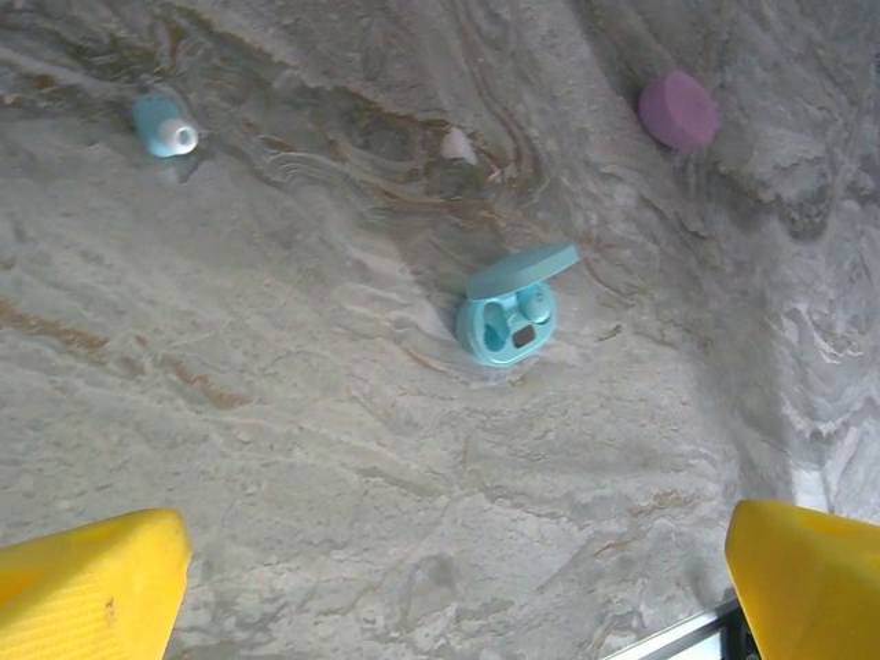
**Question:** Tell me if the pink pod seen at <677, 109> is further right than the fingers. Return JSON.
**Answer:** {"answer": true}

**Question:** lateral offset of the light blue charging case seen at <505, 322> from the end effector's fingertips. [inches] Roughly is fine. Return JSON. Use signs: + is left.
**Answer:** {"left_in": -1}

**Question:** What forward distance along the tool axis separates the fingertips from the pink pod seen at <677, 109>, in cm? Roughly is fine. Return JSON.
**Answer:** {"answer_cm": 31}

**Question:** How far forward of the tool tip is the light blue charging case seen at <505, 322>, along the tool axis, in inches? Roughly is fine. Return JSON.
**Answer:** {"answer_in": 7}

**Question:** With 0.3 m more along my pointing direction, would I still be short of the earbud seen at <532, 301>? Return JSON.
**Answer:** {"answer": false}

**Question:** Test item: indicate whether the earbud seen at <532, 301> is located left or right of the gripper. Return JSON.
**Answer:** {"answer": "right"}

